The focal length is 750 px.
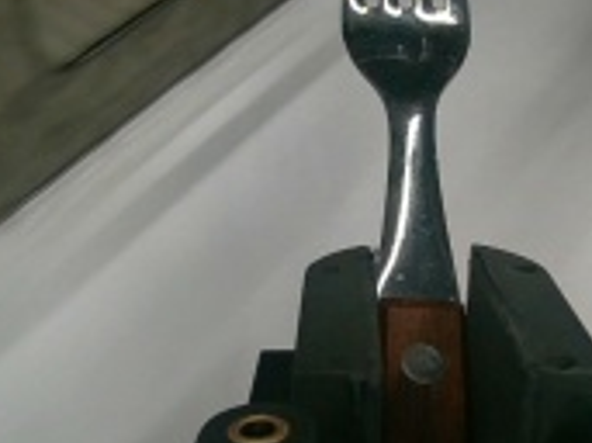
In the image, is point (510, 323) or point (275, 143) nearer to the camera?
point (510, 323)

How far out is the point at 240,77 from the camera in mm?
243

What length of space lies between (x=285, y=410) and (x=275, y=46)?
7.71 inches

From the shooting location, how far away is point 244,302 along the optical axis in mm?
193

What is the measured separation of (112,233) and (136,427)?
0.06 m

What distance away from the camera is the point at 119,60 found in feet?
0.69

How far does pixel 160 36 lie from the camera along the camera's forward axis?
219 millimetres

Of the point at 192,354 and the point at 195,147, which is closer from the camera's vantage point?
the point at 192,354

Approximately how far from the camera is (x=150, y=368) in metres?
0.18

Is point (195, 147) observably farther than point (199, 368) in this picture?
Yes

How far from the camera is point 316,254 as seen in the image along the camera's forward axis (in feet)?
0.66

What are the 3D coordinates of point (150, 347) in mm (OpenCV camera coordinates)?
(-35, 31, 184)

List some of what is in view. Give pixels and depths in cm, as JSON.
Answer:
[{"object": "fork", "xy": [406, 70], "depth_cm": 13.1}]

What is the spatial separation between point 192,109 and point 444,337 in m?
0.16

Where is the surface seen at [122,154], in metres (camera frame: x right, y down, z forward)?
(-0.049, -0.019, 0.222)

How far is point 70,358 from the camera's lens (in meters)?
0.18

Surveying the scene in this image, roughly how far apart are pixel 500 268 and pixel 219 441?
0.04 m

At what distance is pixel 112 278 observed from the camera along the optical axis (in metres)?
0.20
